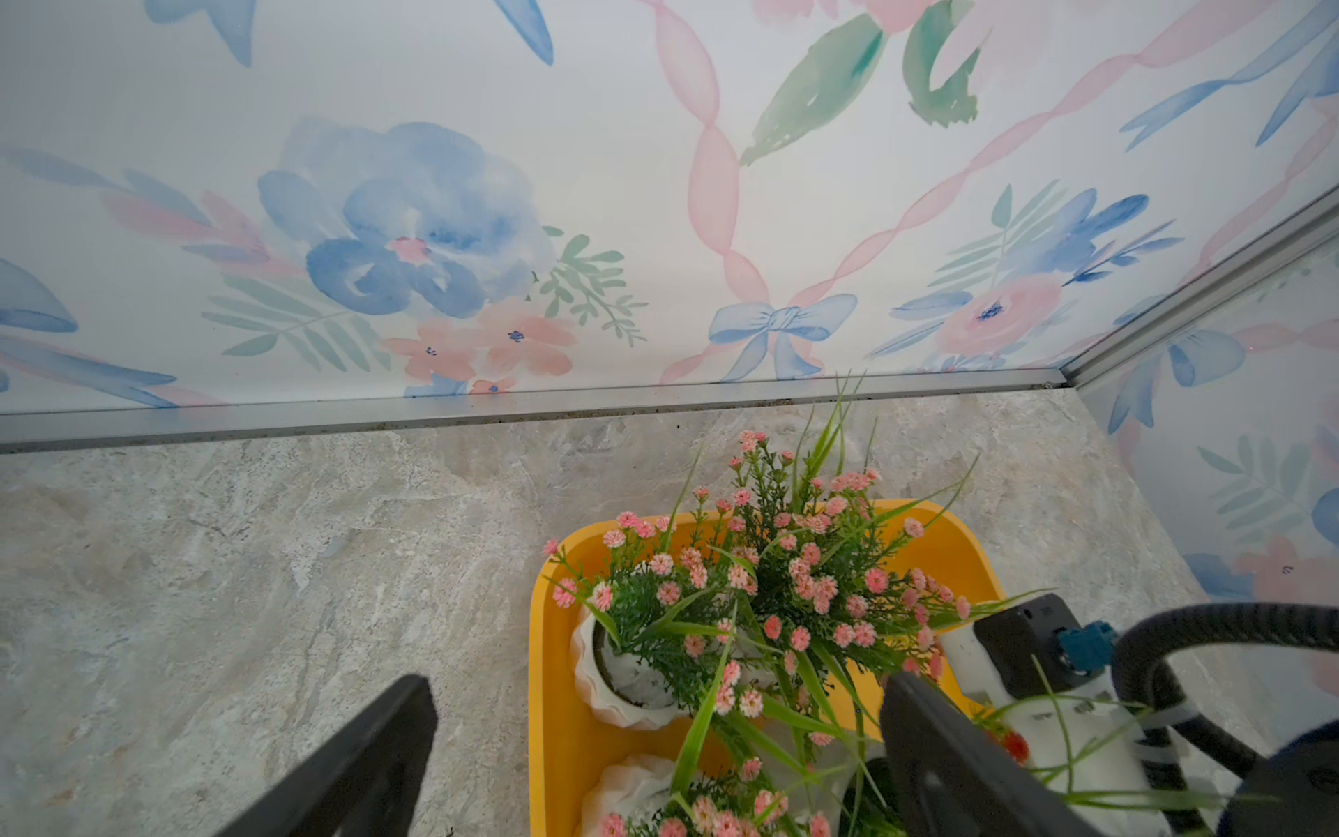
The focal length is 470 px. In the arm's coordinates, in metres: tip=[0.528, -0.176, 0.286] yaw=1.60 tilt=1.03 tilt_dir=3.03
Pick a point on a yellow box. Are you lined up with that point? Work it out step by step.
Yellow box: pixel (579, 745)
Spot straight below the gripper: (571, 718)
Gap right in the image ≈ 0.007 m
Gap up in the image ≈ -0.014 m
Image right, in the arm's axes = (cos(yaw), sin(yaw)) = (cos(1.60), sin(1.60)) = (-0.029, 1.000)
Image up, in the arm's axes = (-sin(yaw), cos(yaw)) = (-1.000, -0.029)
Move = gap right × image right + gap up × image up = 0.007 × (-0.029, 1.000) + (-0.014) × (-1.000, -0.029) = (0.014, 0.007) m
Target = tip + move = (0.528, -0.176) + (0.014, 0.007) = (0.542, -0.169) m
Length of the move = √(0.014² + 0.007²) = 0.016 m
Lined up (within 0.02 m)? 0.016 < 0.02, so yes
